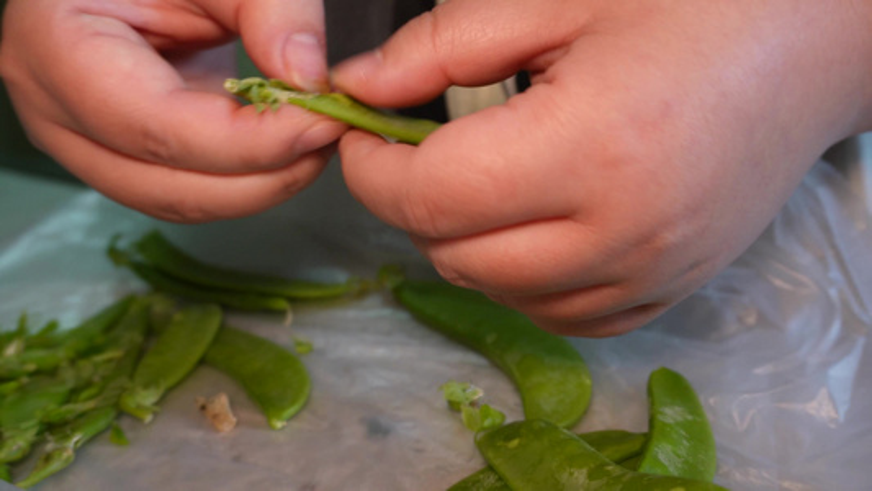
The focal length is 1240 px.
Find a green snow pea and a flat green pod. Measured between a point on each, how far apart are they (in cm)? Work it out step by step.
Green snow pea: pixel (231, 277), depth ≈ 42.4 cm
Flat green pod: pixel (507, 347), depth ≈ 36.7 cm
Gap in the image plane ≈ 9.4 cm
Depth gap = 42.4 − 36.7 = 5.7 cm
Straight-line distance = √(gap in the image plane² + depth gap²) = √(9.4² + 5.7²) = 11.0 cm
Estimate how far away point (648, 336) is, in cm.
38.1
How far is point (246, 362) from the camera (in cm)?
37.9
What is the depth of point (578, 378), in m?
0.355
